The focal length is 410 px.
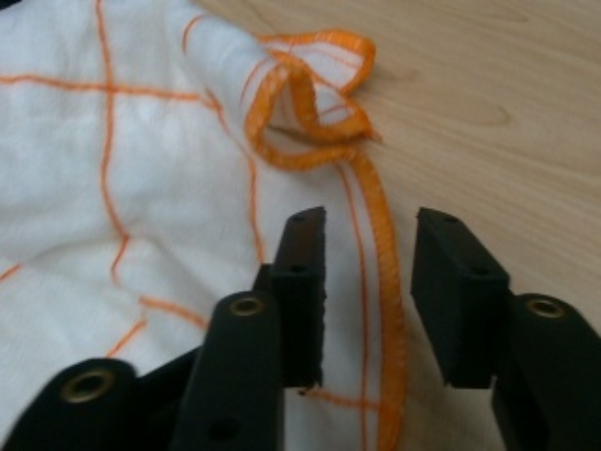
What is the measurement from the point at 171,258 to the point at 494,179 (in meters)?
0.112

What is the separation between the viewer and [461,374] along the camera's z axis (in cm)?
7.1

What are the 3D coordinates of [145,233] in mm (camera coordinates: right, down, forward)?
(-44, 2, 119)

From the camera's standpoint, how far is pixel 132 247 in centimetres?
11.7

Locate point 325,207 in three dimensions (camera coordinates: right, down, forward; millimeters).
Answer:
(8, -5, 119)

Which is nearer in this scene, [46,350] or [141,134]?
[46,350]

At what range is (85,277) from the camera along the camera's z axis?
112mm

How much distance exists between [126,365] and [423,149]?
125 mm

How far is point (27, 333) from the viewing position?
0.344 ft

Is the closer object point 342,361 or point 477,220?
point 342,361

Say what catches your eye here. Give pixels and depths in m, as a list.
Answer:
- hem (384, 252): 0.108 m

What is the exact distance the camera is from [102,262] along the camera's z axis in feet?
0.373

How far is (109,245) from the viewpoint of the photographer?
0.118 m

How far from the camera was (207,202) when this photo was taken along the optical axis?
0.120 metres

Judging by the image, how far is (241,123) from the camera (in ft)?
0.406

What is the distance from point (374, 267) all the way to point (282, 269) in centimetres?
3.9

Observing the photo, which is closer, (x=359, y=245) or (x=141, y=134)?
(x=359, y=245)

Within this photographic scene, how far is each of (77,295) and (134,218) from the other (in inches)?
0.98
